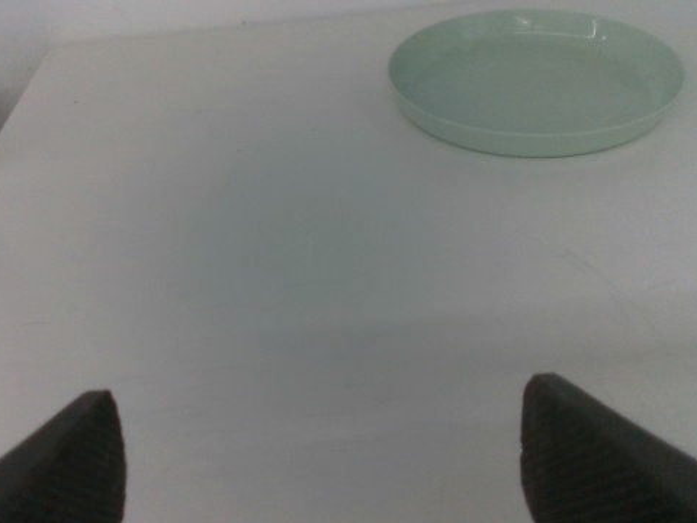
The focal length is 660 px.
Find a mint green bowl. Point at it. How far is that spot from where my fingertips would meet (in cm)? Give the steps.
Where the fingertips would meet: at (334, 422), depth ≈ 11.9 cm
Mint green bowl: at (536, 84), depth ≈ 44.7 cm
Forward = object depth − fingertip depth = 44.7 − 11.9 = 32.8 cm
Right of the fingertips ≈ 14.7 cm
Down from the fingertips ≈ -15.1 cm
Total distance = √(forward² + right² + down²) = √(32.8² + 14.7² + (-15.1)²) = 39.0 cm
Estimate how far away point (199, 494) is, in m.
0.234
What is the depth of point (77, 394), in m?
0.276
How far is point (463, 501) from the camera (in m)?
0.222
